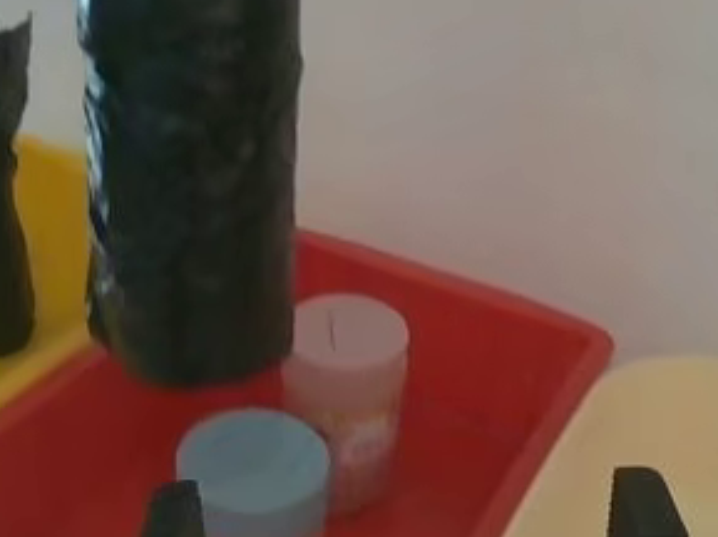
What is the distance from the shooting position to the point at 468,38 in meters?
0.475

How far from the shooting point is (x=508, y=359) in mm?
432

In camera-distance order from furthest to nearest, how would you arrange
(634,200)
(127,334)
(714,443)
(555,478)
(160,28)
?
(634,200)
(714,443)
(555,478)
(127,334)
(160,28)

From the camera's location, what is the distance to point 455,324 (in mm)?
440

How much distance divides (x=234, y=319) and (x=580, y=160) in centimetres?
28.8

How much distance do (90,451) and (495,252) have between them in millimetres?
239

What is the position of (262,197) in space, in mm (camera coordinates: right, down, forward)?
(-22, -16, 219)

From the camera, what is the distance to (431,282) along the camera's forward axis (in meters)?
0.441

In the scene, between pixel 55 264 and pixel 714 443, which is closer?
pixel 714 443

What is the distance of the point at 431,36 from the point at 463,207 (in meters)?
0.091

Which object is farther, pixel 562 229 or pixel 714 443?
pixel 562 229

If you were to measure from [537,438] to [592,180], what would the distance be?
17.2 centimetres

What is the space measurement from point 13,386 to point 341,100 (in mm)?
248

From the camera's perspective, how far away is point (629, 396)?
39.3 centimetres

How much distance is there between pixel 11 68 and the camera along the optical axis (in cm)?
40.3

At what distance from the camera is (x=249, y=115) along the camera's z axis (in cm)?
20.7

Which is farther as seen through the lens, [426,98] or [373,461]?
[426,98]

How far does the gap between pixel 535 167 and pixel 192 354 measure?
0.296 metres

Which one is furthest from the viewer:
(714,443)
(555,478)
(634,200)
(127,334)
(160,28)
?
(634,200)

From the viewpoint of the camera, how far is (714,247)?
0.459 metres

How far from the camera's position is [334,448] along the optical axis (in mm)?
376

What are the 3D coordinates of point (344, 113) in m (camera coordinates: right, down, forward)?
(-0.008, -0.083, 0.528)

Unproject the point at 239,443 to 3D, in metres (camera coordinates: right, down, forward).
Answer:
(-0.037, 0.055, 0.306)
